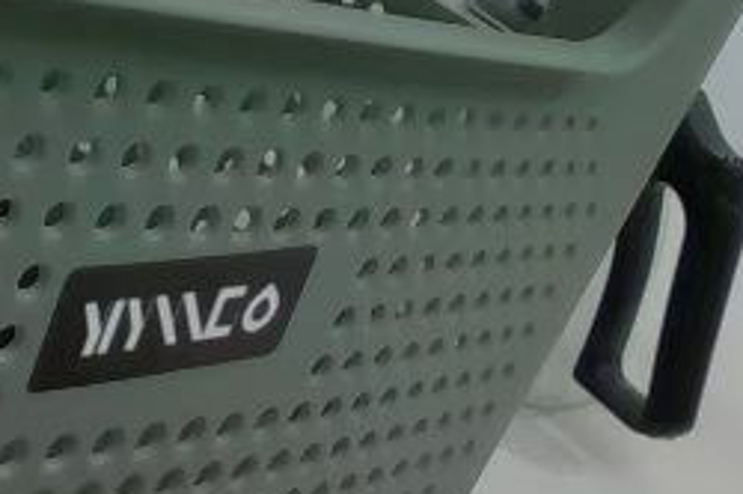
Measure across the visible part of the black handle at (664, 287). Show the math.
True span ≈ 10.1 cm
Endpoints: (626, 423), (714, 117)
Span in the image = √((714 - 626)² + (423 - 117)²) = 318 px
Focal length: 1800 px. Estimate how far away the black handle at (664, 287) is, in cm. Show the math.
Distance = focal length × true span / span in the image = 1800 × 10.1 / 318 = 57.2 cm
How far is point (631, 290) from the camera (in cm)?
58.2
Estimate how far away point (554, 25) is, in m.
0.45
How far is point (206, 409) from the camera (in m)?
0.31
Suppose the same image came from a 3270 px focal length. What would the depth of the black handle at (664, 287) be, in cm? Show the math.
Distance = focal length × true span / span in the image = 3270 × 10.1 / 318 = 103.9 cm
